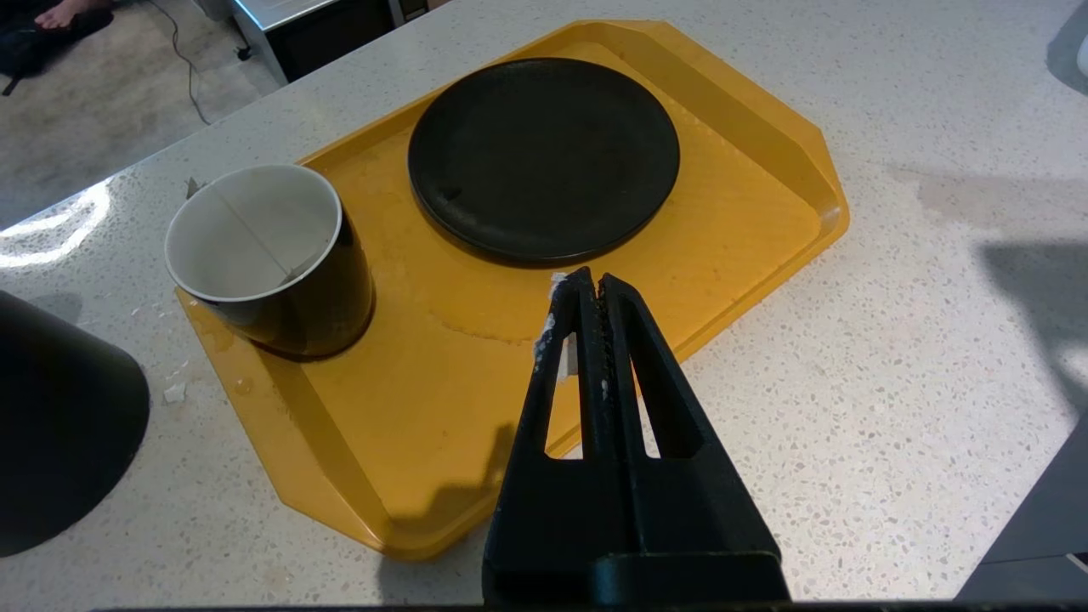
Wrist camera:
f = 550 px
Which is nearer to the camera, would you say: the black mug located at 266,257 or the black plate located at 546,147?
the black mug
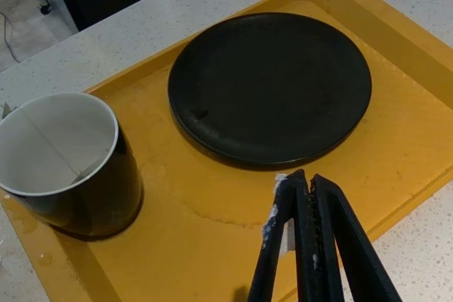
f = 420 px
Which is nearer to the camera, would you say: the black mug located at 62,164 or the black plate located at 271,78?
the black mug
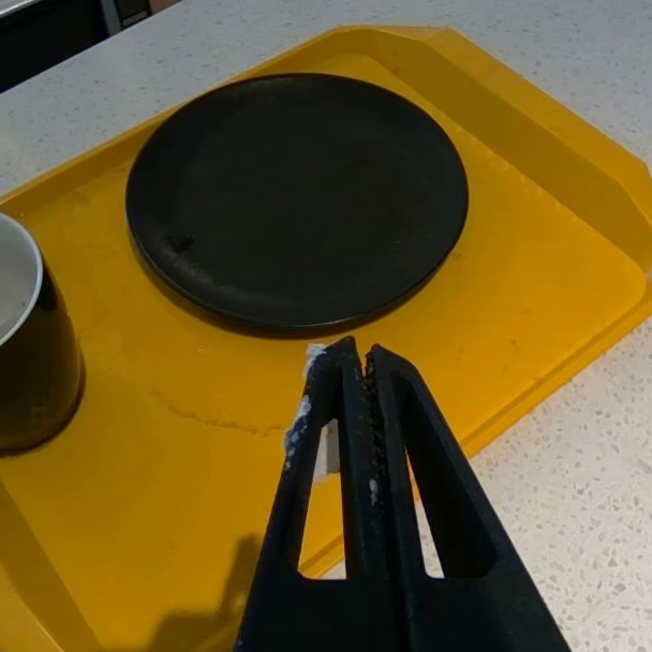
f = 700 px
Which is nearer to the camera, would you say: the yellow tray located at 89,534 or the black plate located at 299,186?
the yellow tray
